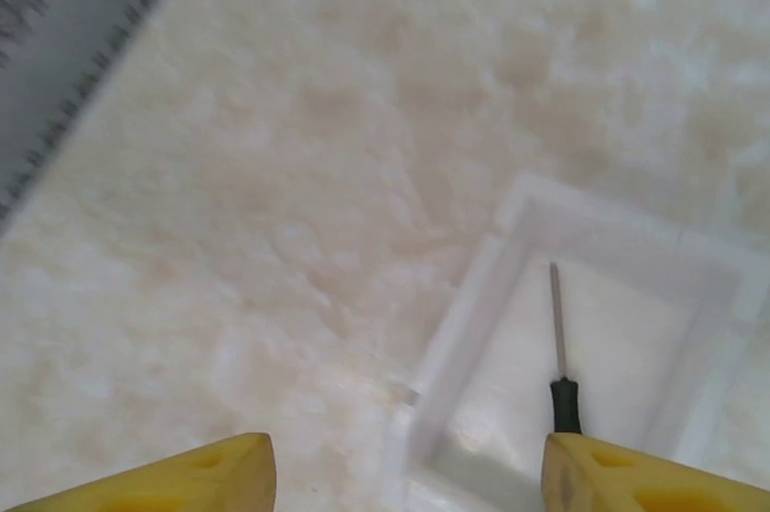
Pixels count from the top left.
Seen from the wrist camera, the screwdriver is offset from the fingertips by 86 mm right.
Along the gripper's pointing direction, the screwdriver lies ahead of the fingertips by 163 mm.
